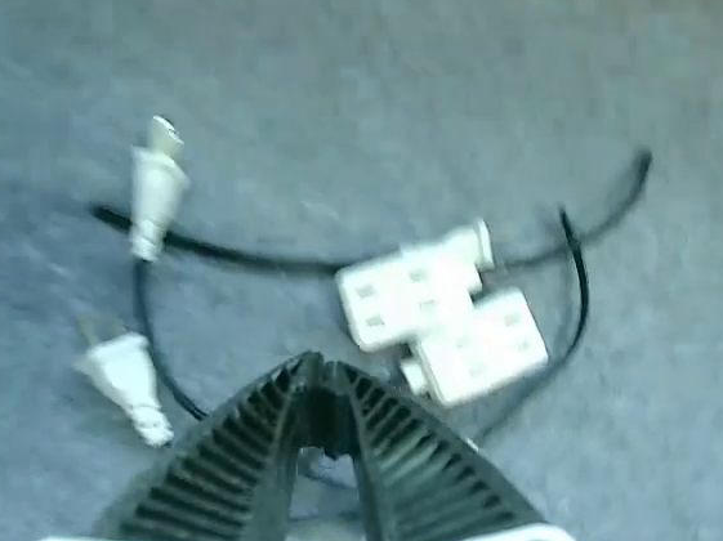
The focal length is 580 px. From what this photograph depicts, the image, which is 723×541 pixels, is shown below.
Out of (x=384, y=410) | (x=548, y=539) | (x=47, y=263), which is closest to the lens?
(x=548, y=539)

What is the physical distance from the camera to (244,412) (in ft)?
0.324

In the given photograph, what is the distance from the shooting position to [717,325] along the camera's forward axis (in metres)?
0.269

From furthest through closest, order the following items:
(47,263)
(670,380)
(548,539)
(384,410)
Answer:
(670,380)
(47,263)
(384,410)
(548,539)

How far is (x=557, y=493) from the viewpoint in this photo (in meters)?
0.243

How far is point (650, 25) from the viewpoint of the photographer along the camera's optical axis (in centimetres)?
29.8

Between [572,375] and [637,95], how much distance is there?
144 millimetres

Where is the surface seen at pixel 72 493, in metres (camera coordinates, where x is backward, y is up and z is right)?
(-0.213, -0.080, -0.104)

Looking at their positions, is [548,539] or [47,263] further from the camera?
[47,263]

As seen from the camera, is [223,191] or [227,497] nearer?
[227,497]

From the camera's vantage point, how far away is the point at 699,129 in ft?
0.949

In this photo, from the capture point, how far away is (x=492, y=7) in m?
0.285

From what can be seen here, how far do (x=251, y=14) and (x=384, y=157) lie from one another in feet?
0.291

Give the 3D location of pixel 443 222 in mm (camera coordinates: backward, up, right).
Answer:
(-258, 22, 37)

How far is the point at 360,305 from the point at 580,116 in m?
0.149

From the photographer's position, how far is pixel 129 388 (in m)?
0.212

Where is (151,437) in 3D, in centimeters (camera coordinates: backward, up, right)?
(-21.3, -6.0, -7.6)

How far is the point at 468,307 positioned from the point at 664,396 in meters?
0.104

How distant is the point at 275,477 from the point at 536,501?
18.4cm

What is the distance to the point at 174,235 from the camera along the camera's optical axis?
0.238 meters

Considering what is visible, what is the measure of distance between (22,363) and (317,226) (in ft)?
0.403

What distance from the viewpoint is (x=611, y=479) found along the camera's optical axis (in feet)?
0.814
